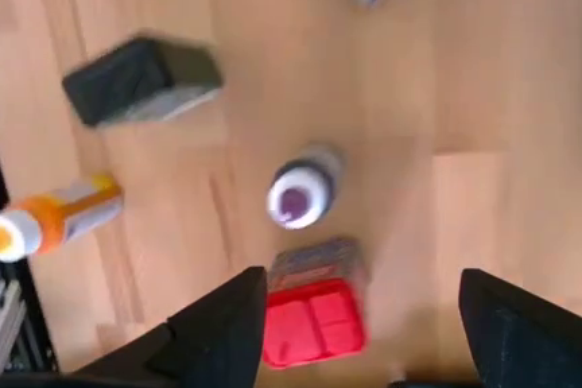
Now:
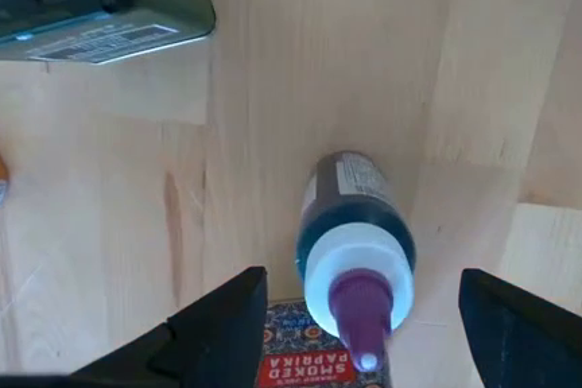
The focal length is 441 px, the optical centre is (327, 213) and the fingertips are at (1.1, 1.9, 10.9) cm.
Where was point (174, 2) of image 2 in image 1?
[195, 77]
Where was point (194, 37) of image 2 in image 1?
[211, 92]
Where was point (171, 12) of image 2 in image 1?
[194, 83]
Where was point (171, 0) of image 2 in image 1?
[193, 76]
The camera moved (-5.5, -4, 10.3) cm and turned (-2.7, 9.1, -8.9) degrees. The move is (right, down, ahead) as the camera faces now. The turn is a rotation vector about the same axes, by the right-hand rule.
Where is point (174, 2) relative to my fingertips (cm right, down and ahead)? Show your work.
Match in image 1: (195, 77)
Lens distortion: small
Without the rotation = (195, 77) rotated by (2.7, -9.1, 8.9) degrees = (138, 19)
Disparity in x = 138 - 174 = -36 px
Pixels from centre = 138 - 327 = -189 px
Depth = (focal length × move right - pixels from centre × move ahead) / disparity = (441 × (-5.5) - (-189) × 10.3) / (-36) = (-2425.5 - (-1946.7)) / (-36) = -478.8 / (-36) = 13.3 cm
Right of the camera ≈ -4.7 cm
Down from the camera ≈ -6.5 cm
From the fingertips = (right, down, depth) - fingertips = (-4.7, -6.5, 13.3) - (1.1, 1.9, 10.9) = (-5.8, -8.4, 2.4) cm
Between the fingers? no
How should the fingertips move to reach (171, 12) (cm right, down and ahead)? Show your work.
Match in image 1: (194, 83)
Lens distortion: small
Without the rotation = (194, 83) rotated by (2.7, -9.1, 8.9) degrees = (136, 25)
Disparity in x = 136 - 171 = -35 px
Pixels from centre = 136 - 327 = -191 px
Depth = (focal length × move right - pixels from centre × move ahead) / disparity = (441 × (-5.5) - (-191) × 10.3) / (-35) = (-2425.5 - (-1967.3)) / (-35) = -458.2 / (-35) = 13.1 cm
Right of the camera = (x - centre x) × depth / focal length = (171 - 327) × 13.1 / 441 = -4.6 cm
Down from the camera = (y - centre y) × depth / focal length = (12 - 213) × 13.1 / 441 = -6.0 cm
From the fingertips = (right, down, depth) - fingertips = (-4.6, -6.0, 13.1) - (1.1, 1.9, 10.9) = (-5.7, -7.9, 2.2) cm
Between the fingers? no
